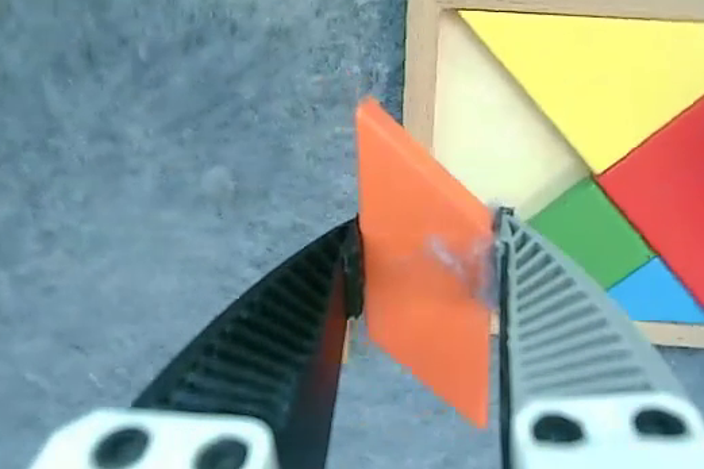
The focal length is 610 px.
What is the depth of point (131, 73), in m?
0.199
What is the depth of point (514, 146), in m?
0.200
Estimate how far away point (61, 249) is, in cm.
21.9
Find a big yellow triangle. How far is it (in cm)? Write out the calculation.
Location: (608, 80)
Opposite edges: (614, 162), (621, 19)
Apparent span = √((621 - 614)² + (162 - 19)²) = 143 px
Actual span ≈ 4.4 cm
Depth = focal length × actual span / apparent span = 610 × 4.4 / 143 = 18.8 cm
